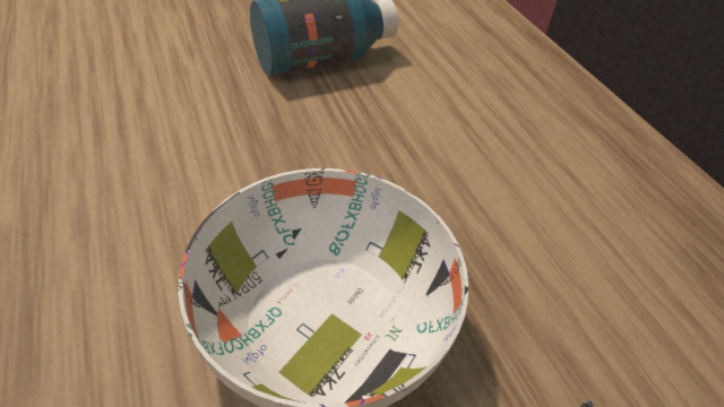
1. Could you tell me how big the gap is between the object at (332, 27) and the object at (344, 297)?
Around 142mm
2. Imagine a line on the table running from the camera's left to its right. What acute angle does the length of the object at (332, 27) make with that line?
Around 24 deg
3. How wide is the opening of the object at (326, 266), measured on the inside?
Around 122mm
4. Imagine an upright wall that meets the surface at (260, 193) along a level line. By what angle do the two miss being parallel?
Around 5 deg
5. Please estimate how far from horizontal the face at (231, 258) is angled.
Around 58 deg
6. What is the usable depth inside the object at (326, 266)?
Around 46mm
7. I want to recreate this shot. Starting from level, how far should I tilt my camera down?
Around 47 deg
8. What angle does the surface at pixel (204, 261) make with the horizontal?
Around 76 deg
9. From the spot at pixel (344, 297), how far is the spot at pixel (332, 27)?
Around 212mm
